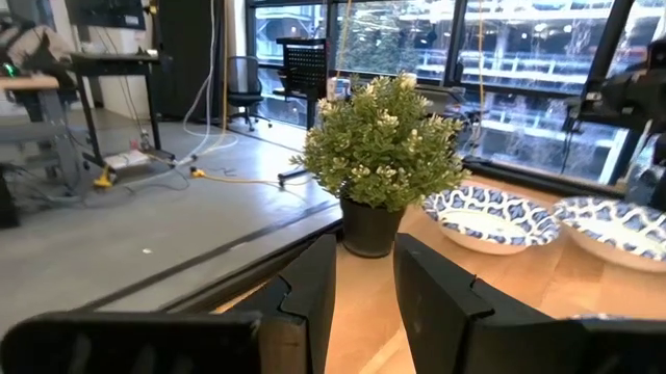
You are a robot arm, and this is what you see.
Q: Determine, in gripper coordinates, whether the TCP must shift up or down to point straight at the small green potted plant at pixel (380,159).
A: In the gripper frame, pointing straight at the small green potted plant at pixel (380,159) requires the gripper to move down.
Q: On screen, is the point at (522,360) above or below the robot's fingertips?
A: In the image, the point at (522,360) is below the robot's fingertips.
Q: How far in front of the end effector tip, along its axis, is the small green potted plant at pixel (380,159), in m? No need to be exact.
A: The forward distance from the fingertips along the tool axis to the small green potted plant at pixel (380,159) is 0.21 metres.
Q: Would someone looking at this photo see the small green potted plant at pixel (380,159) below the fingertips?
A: No.
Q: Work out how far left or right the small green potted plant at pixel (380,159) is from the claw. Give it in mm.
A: For the fingers to line up with the small green potted plant at pixel (380,159), the hand should shift 31 millimetres right.
